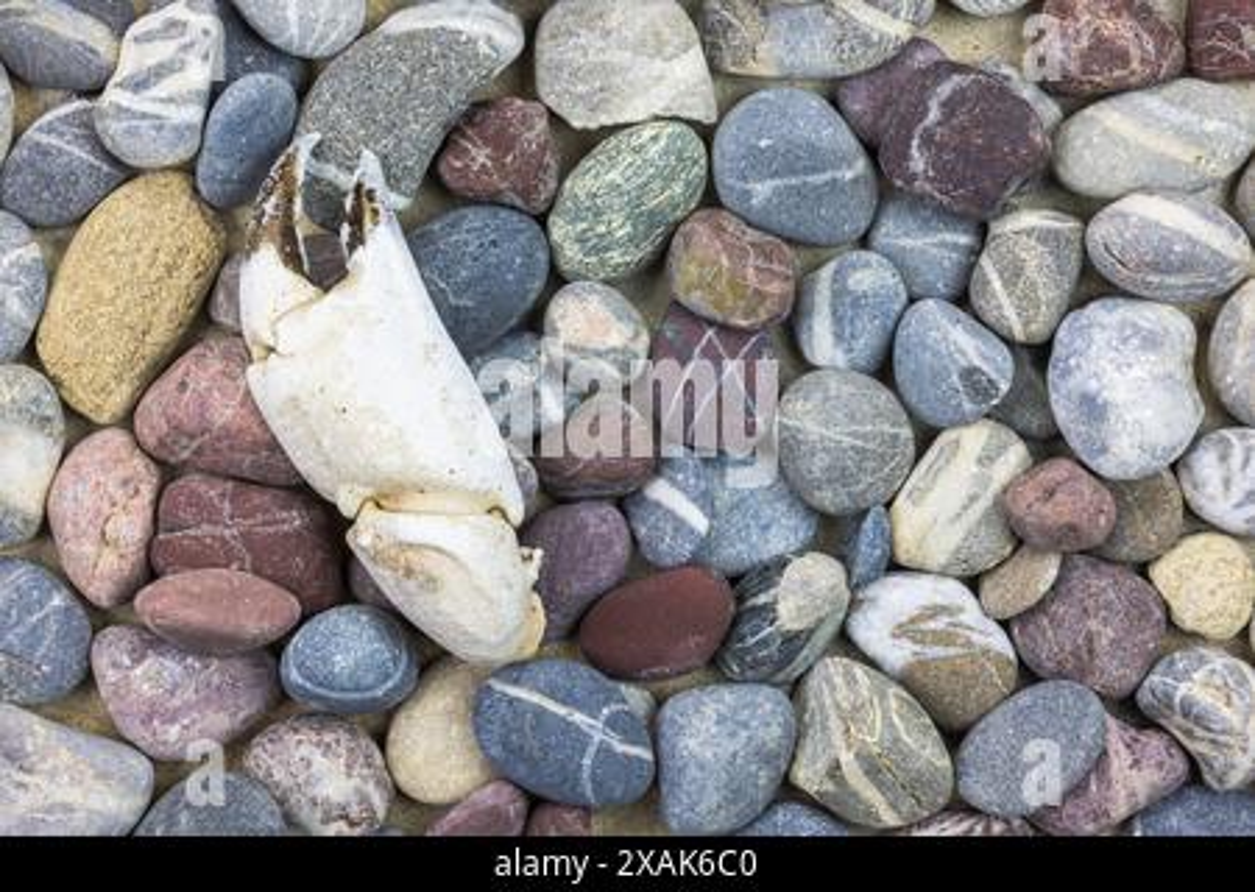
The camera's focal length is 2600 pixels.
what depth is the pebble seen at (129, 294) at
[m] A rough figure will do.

0.47 m

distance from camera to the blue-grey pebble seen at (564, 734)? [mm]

464 mm

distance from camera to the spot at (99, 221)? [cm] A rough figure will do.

47 cm

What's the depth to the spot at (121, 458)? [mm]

469 mm

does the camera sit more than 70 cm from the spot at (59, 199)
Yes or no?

No

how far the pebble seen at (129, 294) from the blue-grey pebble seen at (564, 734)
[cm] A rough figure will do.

11 cm

